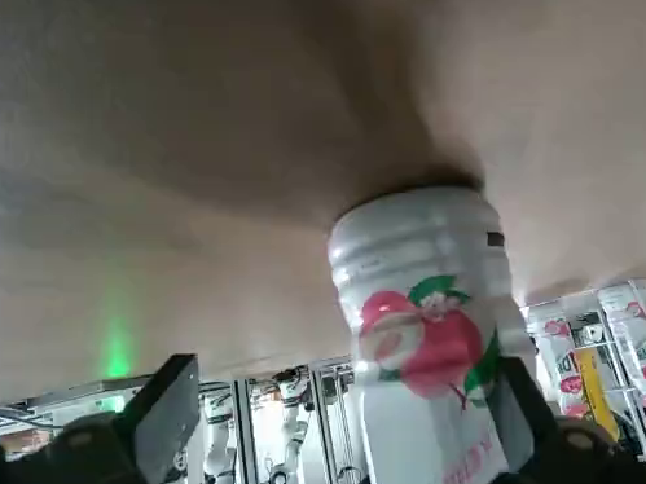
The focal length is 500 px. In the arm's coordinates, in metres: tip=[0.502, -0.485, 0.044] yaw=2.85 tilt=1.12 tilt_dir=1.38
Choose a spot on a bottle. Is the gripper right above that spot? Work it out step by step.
Bottle: at (426, 335)
Spot straight below the gripper: (321, 211)
Error right in the picture ~ 0.024 m
Error up in the picture ~ 0.006 m (measured in the arm's xy plane; from this camera angle, the point appears below the landing spot)
Picture right, in the arm's axes = (cos(yaw), sin(yaw)) = (cos(2.85), sin(2.85)) = (-0.958, 0.287)
Picture up, in the arm's axes = (-sin(yaw), cos(yaw)) = (-0.287, -0.958)
Move = error right * picture right + error up * picture up = 0.024 * (-0.958, 0.287) + 0.006 * (-0.287, -0.958) = (-0.025, 0.001) m
Goal = tip + move = (0.502, -0.485) + (-0.025, 0.001) = (0.477, -0.484) m
Distance to move = sqrt((-0.025)**2 + 0.001**2) = 0.025 m
Lined up (within 0.02 m)? 0.025 >= 0.02, so no
